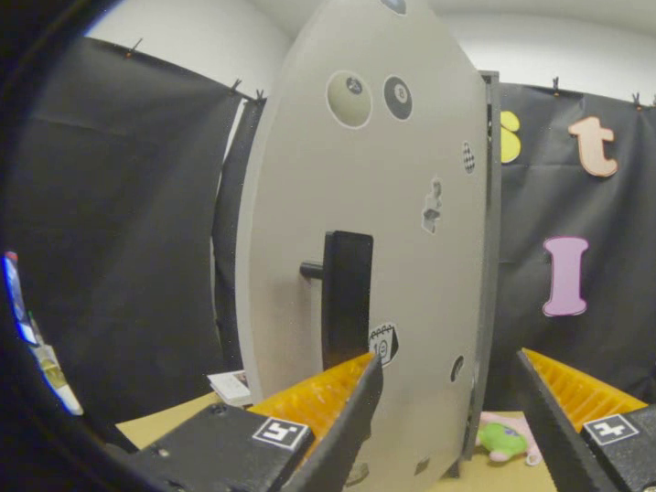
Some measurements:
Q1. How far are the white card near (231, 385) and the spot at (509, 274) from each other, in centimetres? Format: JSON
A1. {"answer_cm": 97.4}

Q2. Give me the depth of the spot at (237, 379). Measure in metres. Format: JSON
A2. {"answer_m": 0.803}

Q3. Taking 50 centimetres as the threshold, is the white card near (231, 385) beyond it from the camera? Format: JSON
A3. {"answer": true}

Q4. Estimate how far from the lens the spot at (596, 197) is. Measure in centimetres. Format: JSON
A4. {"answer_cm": 71.0}

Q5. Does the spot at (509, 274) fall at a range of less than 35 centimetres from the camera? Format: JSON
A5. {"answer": false}

